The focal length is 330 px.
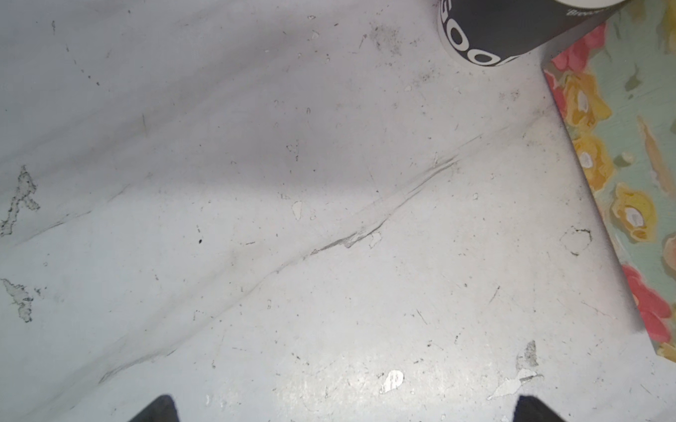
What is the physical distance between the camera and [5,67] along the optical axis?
213 millimetres

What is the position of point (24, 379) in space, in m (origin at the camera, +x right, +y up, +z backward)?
(-0.196, -0.099, -0.213)

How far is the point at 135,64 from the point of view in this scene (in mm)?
218

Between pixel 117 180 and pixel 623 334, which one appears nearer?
pixel 117 180

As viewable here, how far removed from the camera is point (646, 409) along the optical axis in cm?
24.4

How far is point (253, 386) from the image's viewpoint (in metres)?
0.223

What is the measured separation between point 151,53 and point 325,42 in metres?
0.109

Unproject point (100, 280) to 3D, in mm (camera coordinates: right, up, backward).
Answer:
(-150, -41, -217)

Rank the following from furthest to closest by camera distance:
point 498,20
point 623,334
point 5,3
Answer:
point 623,334, point 5,3, point 498,20

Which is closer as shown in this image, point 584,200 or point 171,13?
point 171,13

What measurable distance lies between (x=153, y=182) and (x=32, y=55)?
9.8cm

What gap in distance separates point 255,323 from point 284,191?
0.085 metres

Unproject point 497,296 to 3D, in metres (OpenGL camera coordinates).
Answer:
(0.115, -0.058, -0.235)

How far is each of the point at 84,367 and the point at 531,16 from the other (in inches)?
12.28

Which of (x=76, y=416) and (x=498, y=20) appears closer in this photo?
(x=498, y=20)

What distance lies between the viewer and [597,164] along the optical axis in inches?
8.78

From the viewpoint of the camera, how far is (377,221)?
0.229 m

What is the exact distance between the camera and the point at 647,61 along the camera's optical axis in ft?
0.560

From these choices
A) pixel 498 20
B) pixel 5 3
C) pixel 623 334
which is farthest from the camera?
pixel 623 334

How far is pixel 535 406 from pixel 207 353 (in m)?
0.199

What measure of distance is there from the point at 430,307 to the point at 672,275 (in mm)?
147

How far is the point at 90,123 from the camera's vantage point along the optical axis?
0.216 meters

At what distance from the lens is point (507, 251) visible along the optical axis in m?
0.236
